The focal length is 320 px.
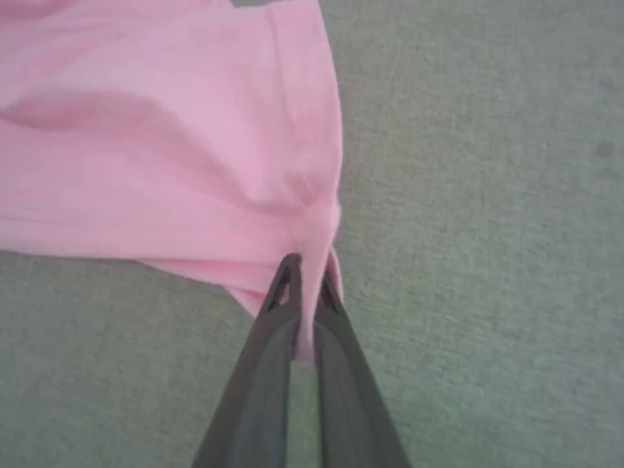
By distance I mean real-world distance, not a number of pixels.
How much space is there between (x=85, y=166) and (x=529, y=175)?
7.20 inches

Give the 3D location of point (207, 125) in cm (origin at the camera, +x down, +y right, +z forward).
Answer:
(-4.5, -4.3, 12.9)

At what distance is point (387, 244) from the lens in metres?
0.12

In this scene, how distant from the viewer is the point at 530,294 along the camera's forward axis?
0.11 metres

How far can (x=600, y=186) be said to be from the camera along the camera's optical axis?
0.399 ft

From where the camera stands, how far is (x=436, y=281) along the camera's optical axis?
0.384 ft

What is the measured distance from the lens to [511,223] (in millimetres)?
120

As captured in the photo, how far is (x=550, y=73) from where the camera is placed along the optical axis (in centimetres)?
13.6

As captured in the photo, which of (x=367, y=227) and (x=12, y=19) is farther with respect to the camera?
(x=12, y=19)

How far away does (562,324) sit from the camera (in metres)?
0.11

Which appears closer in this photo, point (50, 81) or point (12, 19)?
point (50, 81)

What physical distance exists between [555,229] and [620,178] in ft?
0.11

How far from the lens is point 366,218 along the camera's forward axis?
12.4cm

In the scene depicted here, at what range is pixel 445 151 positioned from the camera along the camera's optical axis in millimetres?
129

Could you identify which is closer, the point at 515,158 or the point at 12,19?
the point at 515,158

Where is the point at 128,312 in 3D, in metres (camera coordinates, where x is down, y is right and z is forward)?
(0.032, -0.074, 0.124)

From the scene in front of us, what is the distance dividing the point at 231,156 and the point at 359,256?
0.06 m

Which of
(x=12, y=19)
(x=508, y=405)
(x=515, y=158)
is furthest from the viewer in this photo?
(x=12, y=19)

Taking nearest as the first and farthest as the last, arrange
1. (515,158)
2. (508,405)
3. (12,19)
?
(508,405), (515,158), (12,19)

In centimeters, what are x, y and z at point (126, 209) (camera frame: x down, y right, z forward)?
(-1.0, -7.8, 13.0)

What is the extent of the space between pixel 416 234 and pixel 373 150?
38 mm

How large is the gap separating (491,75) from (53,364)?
8.60 inches

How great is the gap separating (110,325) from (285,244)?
7.9 cm
